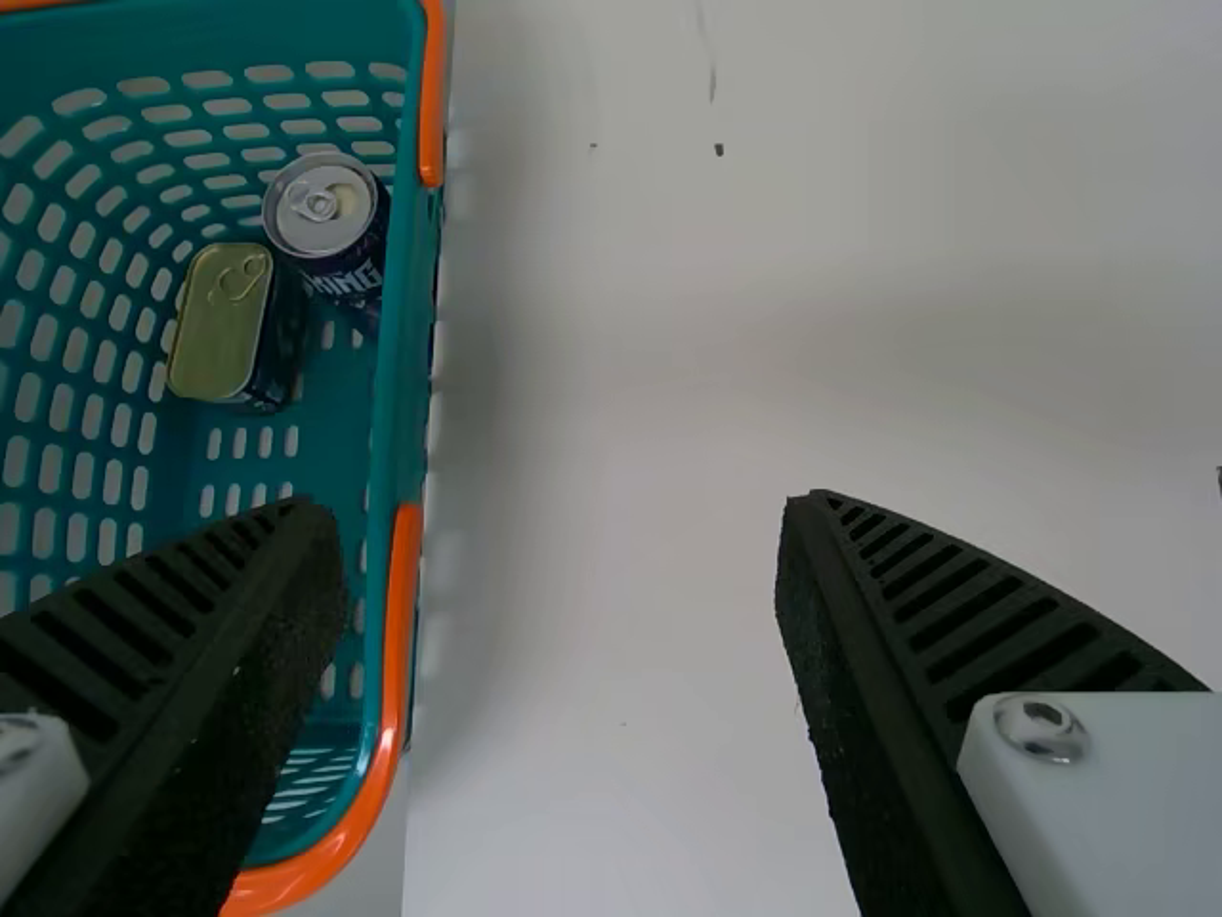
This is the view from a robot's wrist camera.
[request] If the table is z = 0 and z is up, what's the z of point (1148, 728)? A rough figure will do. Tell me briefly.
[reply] Measured up from the table, point (1148, 728) is at 225 mm.
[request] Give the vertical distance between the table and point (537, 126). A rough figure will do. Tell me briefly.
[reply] Measured up from the table, point (537, 126) is at 0 mm.
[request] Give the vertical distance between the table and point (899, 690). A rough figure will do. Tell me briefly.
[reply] Relative to the table, the height of point (899, 690) is 214 mm.
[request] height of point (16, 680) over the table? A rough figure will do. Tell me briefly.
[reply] Relative to the table, the height of point (16, 680) is 227 mm.
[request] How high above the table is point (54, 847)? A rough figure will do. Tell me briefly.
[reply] Point (54, 847) is 237 mm above the table.
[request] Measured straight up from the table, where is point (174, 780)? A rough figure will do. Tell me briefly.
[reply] Relative to the table, the height of point (174, 780) is 229 mm.
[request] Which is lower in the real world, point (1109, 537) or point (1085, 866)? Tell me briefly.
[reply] Of point (1109, 537) and point (1085, 866), point (1109, 537) is lower.
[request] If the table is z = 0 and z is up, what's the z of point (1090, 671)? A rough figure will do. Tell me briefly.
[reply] Point (1090, 671) is 215 mm above the table.
